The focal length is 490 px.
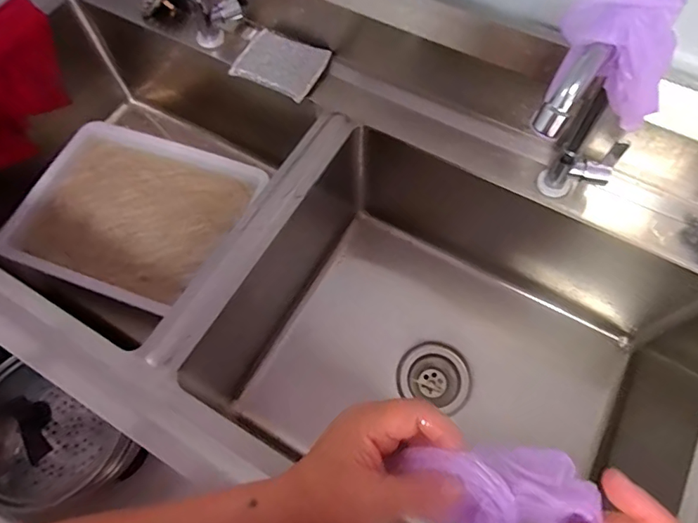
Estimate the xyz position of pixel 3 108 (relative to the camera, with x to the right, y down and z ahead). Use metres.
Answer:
(-0.571, -0.253, 0.809)

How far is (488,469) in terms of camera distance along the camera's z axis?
0.27 m

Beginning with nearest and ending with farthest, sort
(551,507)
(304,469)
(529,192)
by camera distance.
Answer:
(551,507)
(304,469)
(529,192)

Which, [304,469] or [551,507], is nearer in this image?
[551,507]

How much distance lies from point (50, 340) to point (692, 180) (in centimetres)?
78.5

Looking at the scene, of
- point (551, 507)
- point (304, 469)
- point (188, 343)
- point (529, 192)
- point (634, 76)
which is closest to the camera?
point (551, 507)

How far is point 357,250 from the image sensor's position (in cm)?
86.2

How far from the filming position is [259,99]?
110.4 centimetres

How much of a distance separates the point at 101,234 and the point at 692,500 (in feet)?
2.73

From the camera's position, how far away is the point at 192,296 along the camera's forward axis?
0.57m

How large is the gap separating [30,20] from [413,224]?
0.70m

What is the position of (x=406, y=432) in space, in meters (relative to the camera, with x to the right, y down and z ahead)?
(0.034, 0.099, 0.286)

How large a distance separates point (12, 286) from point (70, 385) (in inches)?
5.90

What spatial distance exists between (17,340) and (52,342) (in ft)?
0.16

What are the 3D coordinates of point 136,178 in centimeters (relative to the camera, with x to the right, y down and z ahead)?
(-35.9, -14.0, 82.6)

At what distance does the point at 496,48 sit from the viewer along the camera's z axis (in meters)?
0.67

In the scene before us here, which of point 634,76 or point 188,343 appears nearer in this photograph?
point 634,76

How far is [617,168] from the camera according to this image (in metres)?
0.61

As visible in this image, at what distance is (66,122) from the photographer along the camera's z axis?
1.03 meters

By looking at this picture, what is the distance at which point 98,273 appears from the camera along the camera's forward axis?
763 mm

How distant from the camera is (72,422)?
44.32 inches

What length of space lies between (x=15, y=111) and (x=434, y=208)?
0.73 m

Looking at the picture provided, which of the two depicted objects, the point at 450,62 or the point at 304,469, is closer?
the point at 304,469
